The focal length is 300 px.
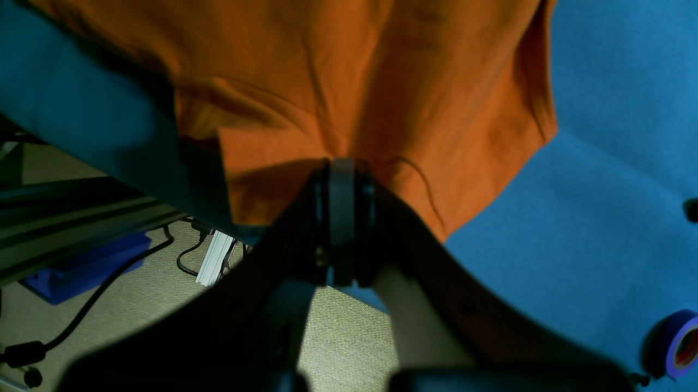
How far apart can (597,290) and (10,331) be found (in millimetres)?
1720

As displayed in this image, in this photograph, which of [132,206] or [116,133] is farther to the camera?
[132,206]

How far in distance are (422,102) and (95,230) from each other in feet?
1.180

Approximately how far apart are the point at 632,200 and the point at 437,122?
0.162 metres

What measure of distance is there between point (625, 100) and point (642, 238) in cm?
9.5

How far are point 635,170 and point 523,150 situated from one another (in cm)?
8.2

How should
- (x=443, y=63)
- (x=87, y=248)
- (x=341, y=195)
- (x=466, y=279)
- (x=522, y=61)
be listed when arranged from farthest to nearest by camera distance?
(x=87, y=248) → (x=522, y=61) → (x=443, y=63) → (x=341, y=195) → (x=466, y=279)

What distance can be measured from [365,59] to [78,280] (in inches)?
14.27

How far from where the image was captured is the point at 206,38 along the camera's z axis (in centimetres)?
17.0

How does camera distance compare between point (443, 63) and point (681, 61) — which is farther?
point (681, 61)

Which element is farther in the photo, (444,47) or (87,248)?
(87,248)

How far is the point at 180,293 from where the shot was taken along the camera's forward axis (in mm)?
1056

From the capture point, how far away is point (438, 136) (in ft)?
0.498

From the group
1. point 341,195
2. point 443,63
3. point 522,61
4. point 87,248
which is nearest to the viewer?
point 341,195

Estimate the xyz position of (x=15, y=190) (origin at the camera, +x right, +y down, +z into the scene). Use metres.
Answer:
(-0.295, -0.006, 0.258)

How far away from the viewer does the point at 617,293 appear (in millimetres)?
210

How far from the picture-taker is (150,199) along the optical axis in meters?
0.390

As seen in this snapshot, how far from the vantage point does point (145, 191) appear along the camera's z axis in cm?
20.4

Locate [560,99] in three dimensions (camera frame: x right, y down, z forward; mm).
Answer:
(137, -63, 192)

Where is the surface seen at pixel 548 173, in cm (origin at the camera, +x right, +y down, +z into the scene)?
(13.2, -1.5, 19.8)

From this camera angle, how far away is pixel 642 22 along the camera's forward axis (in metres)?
0.187

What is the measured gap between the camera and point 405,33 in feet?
0.543

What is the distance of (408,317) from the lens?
7.4 centimetres
